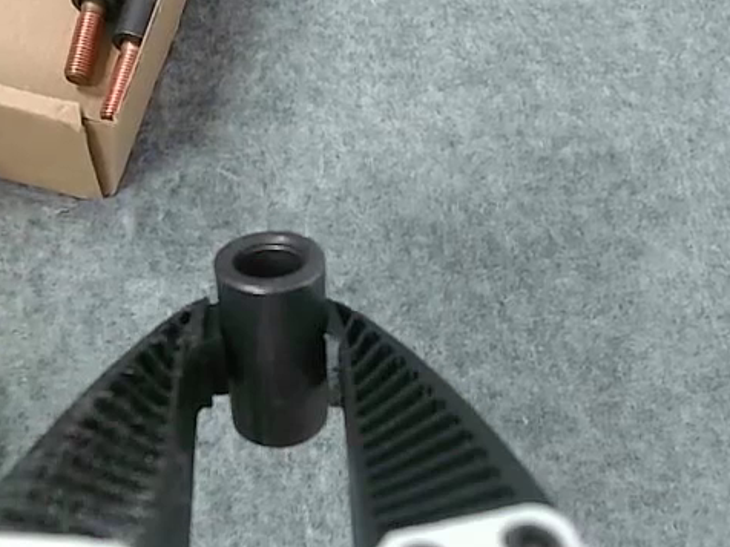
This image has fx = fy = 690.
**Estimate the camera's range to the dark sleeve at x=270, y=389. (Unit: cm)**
12.7

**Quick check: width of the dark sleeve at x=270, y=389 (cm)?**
1.8

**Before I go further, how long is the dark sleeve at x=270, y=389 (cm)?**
4.1

